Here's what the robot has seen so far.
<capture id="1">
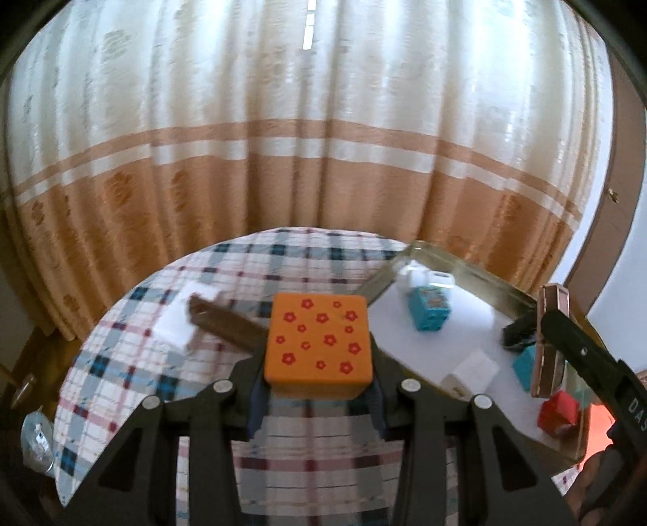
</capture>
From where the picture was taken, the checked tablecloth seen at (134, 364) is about 176 millimetres away.
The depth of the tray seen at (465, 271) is 282 millimetres.
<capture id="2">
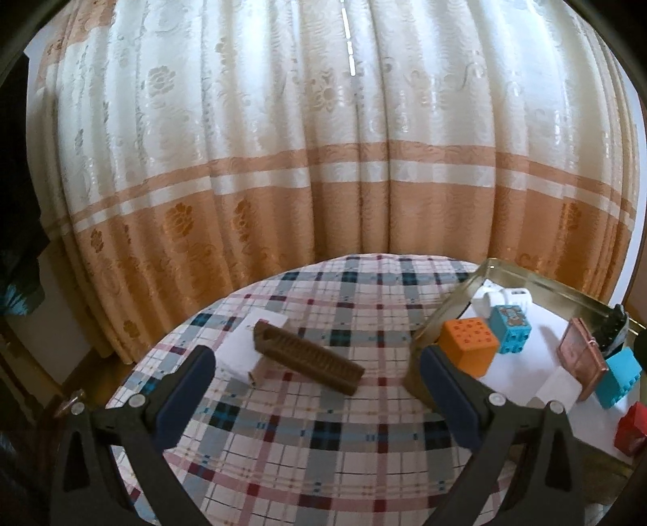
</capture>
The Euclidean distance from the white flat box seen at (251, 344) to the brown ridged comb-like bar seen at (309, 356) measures 55 millimetres.
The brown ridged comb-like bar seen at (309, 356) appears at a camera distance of 192 millimetres.
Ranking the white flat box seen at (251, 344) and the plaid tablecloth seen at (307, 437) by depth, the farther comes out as the white flat box.
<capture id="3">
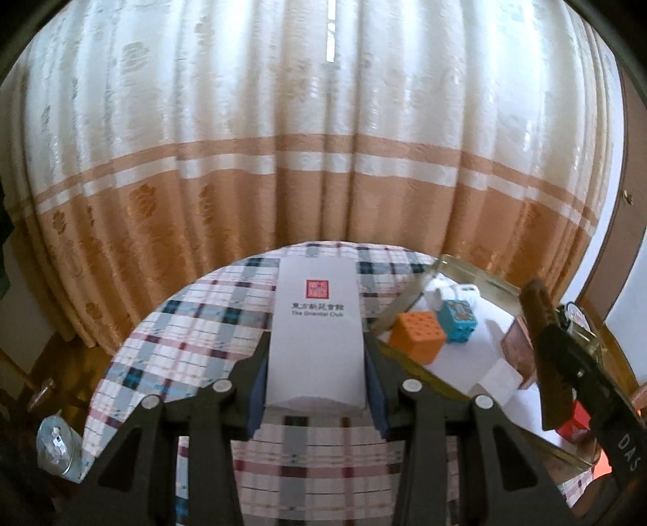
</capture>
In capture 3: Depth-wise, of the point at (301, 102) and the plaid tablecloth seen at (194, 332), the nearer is the plaid tablecloth seen at (194, 332).
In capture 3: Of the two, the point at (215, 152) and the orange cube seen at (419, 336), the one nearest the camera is the orange cube seen at (419, 336).
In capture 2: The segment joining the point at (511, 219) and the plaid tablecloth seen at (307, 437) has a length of 471 millimetres.
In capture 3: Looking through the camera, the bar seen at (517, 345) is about 195 millimetres away.
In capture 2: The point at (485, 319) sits 220 millimetres from the camera.
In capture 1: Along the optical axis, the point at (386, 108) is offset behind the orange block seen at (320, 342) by 233 millimetres.
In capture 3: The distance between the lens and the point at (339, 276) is 123 millimetres.
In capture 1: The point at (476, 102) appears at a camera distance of 296 millimetres.
